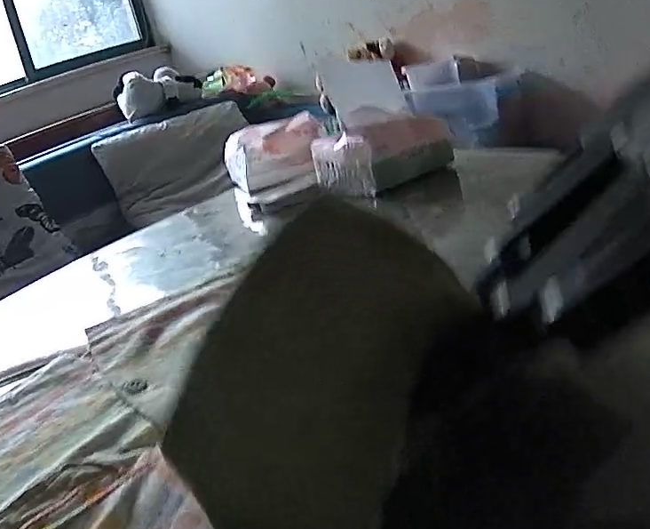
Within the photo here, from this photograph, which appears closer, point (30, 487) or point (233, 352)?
point (233, 352)

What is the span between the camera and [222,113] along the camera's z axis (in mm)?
2367

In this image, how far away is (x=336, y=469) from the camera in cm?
16.7

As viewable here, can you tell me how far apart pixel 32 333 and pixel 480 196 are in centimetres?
38.8

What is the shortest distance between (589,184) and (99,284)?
0.458 metres

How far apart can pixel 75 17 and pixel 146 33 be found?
38.6 cm

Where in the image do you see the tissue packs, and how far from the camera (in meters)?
(342, 158), 0.633 meters

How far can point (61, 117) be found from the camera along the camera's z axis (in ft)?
9.078

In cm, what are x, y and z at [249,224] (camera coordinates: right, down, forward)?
(-7.2, -3.9, 63.4)

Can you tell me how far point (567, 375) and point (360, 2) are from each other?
2210 millimetres

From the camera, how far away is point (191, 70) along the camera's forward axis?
3.083 metres

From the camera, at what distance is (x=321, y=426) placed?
167 millimetres

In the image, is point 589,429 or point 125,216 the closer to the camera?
point 589,429

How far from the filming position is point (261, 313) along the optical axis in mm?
163

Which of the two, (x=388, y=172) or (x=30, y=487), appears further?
(x=388, y=172)

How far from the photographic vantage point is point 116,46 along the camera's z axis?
304.0 centimetres

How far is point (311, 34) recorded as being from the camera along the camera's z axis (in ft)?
8.121

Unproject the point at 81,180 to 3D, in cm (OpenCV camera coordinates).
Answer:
(-80.2, -30.0, 210.2)
